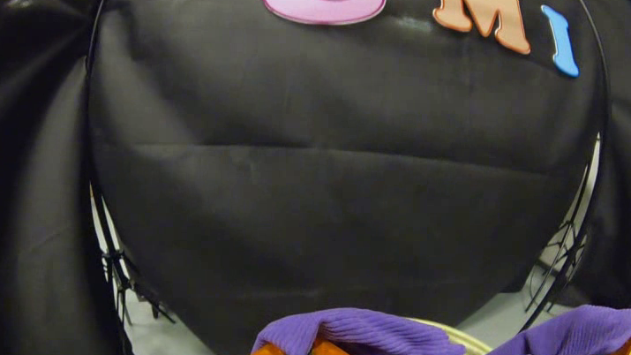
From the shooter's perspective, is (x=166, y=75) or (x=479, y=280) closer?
(x=166, y=75)

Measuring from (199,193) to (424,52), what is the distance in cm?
55.5

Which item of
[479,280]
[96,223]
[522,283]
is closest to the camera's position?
[96,223]

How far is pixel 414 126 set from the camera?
1.745ft

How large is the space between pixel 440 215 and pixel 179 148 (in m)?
0.566

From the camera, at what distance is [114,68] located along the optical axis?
0.406 metres

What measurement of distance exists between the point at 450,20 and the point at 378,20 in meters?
0.173

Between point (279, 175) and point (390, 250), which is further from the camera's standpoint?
point (390, 250)

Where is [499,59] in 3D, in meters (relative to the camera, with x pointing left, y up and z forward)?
(-0.431, 0.330, 0.505)

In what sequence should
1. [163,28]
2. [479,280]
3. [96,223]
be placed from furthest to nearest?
1. [479,280]
2. [96,223]
3. [163,28]

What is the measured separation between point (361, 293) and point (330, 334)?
58.0 cm

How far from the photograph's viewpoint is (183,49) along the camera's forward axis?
1.413 feet

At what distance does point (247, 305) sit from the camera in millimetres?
604

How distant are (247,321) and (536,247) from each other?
0.910m

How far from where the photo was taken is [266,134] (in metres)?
0.502

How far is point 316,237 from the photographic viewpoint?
571 mm

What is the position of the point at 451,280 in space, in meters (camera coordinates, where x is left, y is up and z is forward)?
(-0.375, -0.303, 0.652)

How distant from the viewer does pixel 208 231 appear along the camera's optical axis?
53.4 cm

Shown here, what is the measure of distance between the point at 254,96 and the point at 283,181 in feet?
0.615

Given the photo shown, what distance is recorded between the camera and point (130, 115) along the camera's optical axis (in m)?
0.438

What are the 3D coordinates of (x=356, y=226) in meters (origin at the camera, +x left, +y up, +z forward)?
(-0.086, -0.115, 0.574)

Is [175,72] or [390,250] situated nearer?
[175,72]

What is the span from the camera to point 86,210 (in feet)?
1.380
